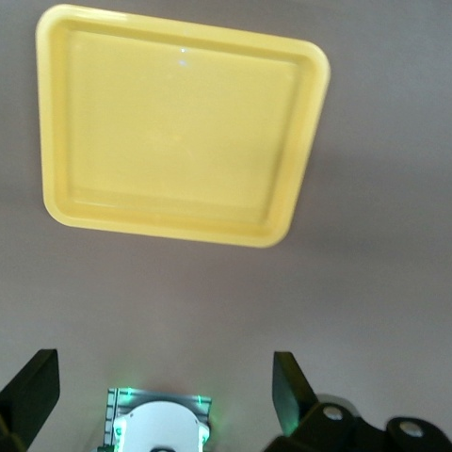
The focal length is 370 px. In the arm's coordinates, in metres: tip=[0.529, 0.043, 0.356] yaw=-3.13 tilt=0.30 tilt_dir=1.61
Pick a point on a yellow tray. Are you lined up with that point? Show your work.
Yellow tray: pixel (178, 124)
Spot straight below the gripper: (180, 163)
Offset right in the image ≈ -0.002 m
Offset up in the image ≈ 0.052 m
Image right, in the arm's axes = (cos(yaw), sin(yaw)) = (cos(-3.13), sin(-3.13)) = (-1.000, -0.012)
Image up, in the arm's axes = (-sin(yaw), cos(yaw)) = (0.012, -1.000)
Move = offset right × image right + offset up × image up = -0.002 × (-1.000, -0.012) + 0.052 × (0.012, -1.000) = (0.003, -0.052) m
Goal = tip + move = (0.529, 0.043) + (0.003, -0.052) = (0.532, -0.009) m
Length of the move = √(0.003² + (-0.052)²) = 0.052 m
Lined up (within 0.02 m)? 0.052 ≥ 0.02, so no
